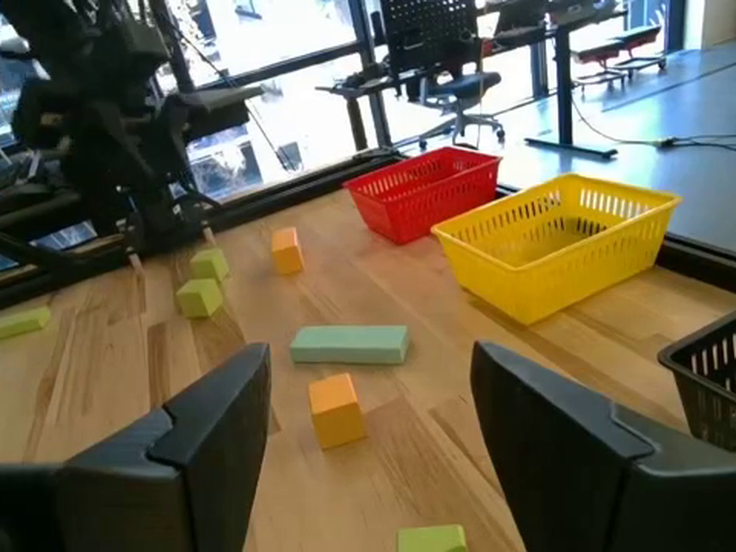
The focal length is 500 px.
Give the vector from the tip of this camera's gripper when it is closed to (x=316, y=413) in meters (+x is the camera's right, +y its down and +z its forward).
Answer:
(-0.033, 0.062, 0.183)

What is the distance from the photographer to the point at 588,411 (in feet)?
0.24

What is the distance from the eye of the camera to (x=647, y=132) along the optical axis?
329.3cm

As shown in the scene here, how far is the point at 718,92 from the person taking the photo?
3.71 metres

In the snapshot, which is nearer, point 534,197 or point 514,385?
point 514,385

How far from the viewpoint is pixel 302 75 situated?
3.36m

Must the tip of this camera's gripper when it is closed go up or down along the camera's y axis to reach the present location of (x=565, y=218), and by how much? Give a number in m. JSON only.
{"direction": "up", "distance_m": 0.072}

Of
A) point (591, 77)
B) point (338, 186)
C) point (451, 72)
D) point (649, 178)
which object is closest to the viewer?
point (338, 186)

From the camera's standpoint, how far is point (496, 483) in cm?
26.3

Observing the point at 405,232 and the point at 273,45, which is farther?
the point at 273,45

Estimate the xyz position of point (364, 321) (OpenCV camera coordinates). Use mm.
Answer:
(-4, 38, 425)

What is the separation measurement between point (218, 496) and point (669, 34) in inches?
213.74

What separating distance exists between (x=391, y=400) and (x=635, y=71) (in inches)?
191.92

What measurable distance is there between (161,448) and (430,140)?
11.711 feet

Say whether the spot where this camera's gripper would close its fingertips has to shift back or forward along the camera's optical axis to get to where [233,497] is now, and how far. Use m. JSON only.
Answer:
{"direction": "back", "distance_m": 0.033}

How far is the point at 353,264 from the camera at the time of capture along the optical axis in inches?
20.65

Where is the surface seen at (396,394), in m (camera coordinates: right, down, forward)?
(0.018, 0.080, 0.336)

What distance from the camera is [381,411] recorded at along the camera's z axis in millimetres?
326

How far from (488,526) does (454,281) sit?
24.2cm

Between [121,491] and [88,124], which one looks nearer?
[121,491]

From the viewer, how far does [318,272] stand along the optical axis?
527mm

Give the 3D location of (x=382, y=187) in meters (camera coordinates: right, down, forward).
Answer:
(0.016, -0.108, 0.611)

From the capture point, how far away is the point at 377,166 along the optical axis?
78.9 cm

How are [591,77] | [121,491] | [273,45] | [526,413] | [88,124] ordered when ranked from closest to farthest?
1. [121,491]
2. [526,413]
3. [88,124]
4. [273,45]
5. [591,77]

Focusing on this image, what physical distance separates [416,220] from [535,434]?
0.46m

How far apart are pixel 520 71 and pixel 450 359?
12.764 ft

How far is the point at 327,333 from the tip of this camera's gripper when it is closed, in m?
0.28
